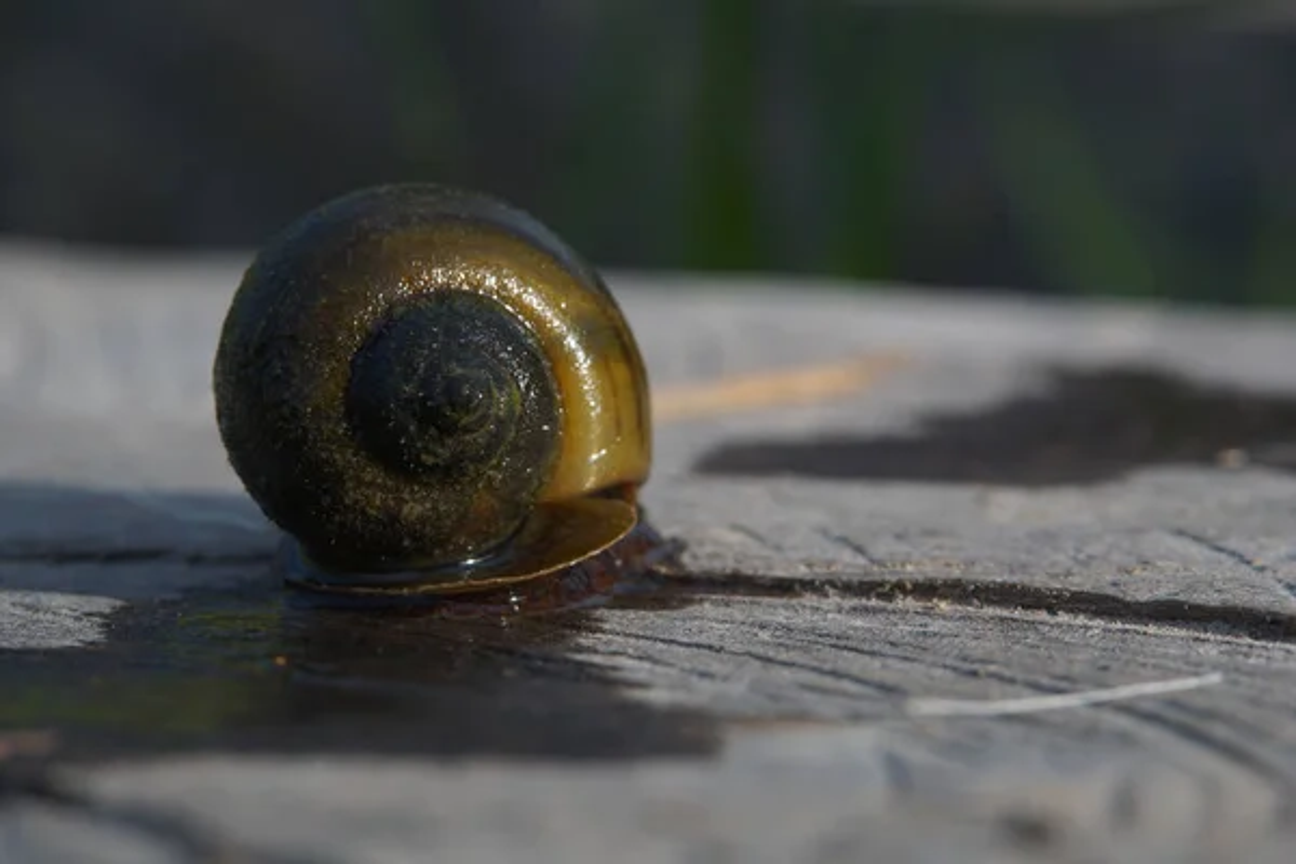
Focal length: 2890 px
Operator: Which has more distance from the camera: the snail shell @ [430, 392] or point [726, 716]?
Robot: The snail shell @ [430, 392].
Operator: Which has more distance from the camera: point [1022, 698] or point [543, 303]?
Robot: Point [543, 303].
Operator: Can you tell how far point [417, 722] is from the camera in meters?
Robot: 0.217 metres.
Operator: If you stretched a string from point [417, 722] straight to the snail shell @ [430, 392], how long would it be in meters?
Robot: 0.045 metres.
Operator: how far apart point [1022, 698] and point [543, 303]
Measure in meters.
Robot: 0.066 metres.
